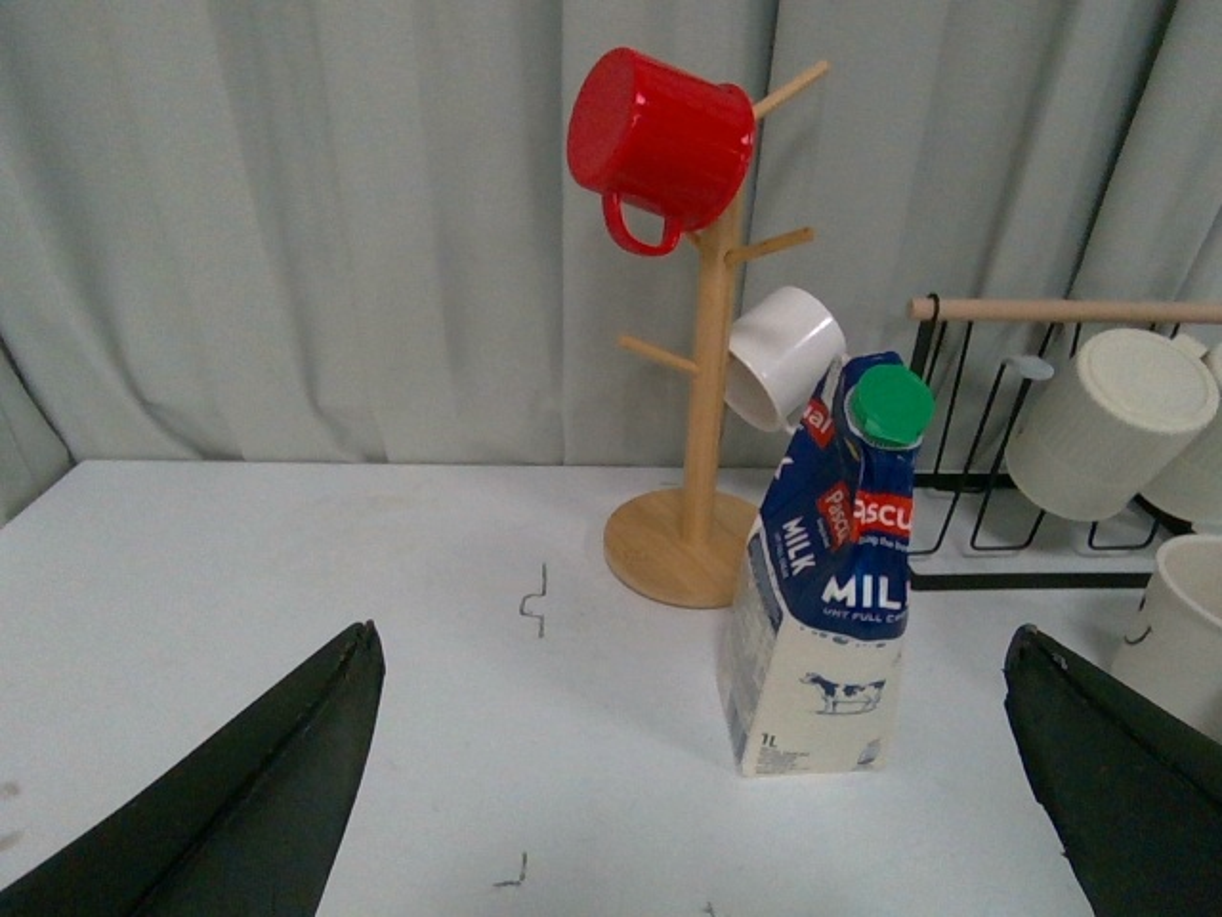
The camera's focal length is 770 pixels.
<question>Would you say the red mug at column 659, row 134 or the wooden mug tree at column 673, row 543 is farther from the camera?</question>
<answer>The more distant is the wooden mug tree.</answer>
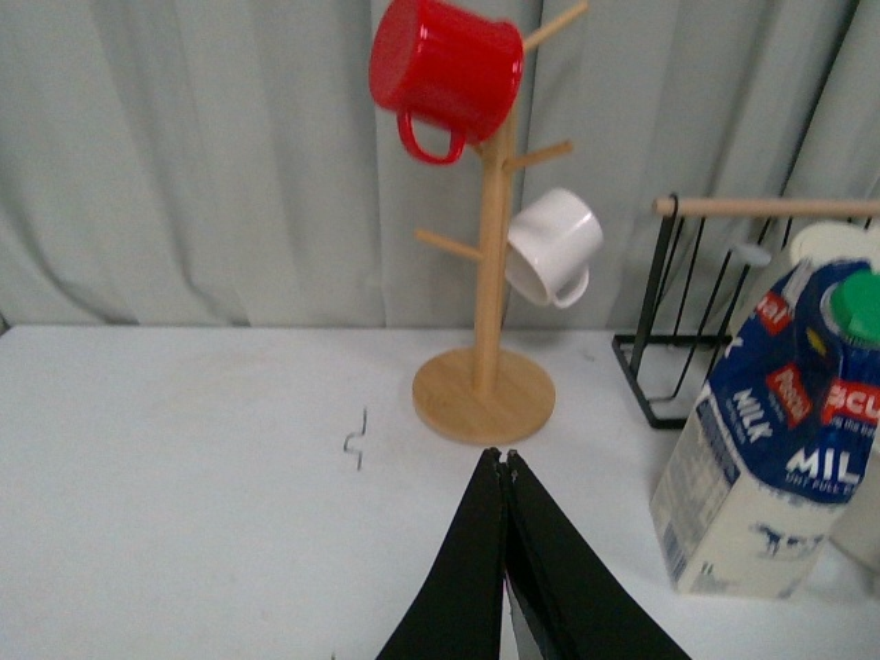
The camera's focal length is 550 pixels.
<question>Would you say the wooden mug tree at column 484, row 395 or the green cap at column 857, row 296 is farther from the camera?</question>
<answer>The more distant is the wooden mug tree.</answer>
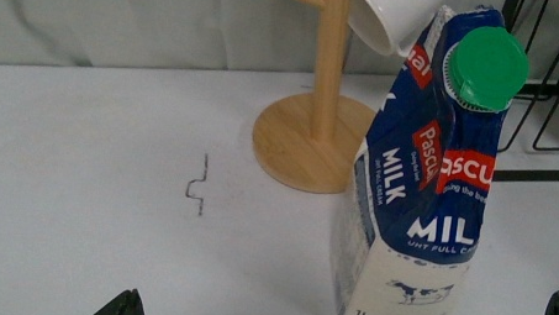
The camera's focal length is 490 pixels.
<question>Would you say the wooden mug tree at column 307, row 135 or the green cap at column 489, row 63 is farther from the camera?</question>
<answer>The more distant is the wooden mug tree.</answer>
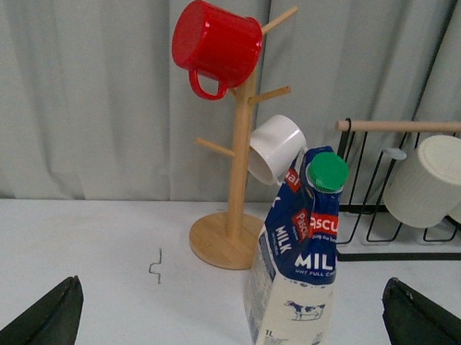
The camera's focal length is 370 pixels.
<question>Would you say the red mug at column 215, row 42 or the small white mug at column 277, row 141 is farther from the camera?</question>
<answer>The more distant is the small white mug.</answer>
